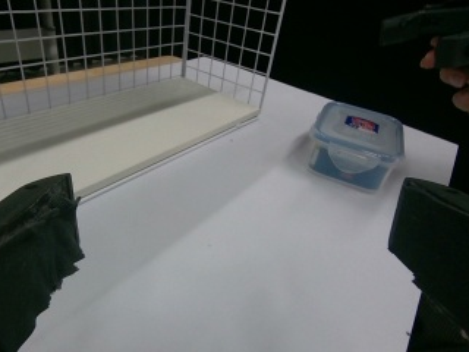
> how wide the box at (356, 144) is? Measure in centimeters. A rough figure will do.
9
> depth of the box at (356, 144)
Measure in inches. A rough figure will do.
12
